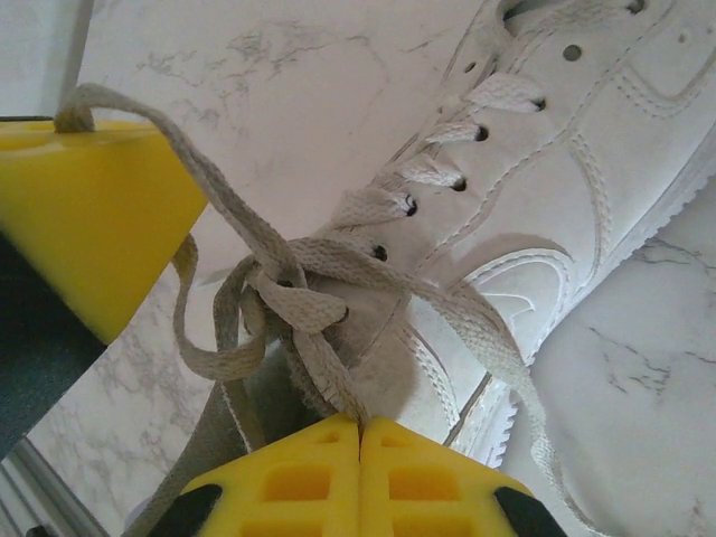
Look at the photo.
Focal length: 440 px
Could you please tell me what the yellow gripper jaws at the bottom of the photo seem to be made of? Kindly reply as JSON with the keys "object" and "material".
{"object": "yellow gripper jaws", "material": "plastic"}
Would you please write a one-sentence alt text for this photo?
Yellow robotic grippers work with the laces of a white shoe on a marble-patterned surface.
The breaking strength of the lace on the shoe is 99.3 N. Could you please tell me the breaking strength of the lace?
99.3 N
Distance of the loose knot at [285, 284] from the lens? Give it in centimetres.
10.1 cm
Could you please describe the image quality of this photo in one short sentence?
The image is fairly clear but slightly soft, with a bright, washed-out look.
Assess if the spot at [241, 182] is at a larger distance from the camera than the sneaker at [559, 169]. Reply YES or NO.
YES
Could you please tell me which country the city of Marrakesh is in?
Morocco
